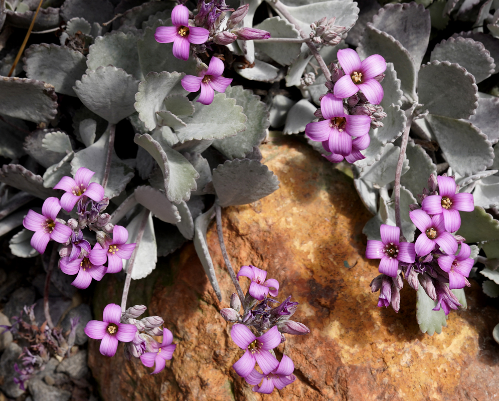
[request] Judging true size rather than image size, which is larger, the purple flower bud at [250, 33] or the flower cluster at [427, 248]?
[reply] the flower cluster
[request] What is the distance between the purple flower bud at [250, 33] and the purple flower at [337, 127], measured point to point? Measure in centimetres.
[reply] 5.0 cm
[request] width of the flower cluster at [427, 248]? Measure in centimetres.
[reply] 3.8 cm
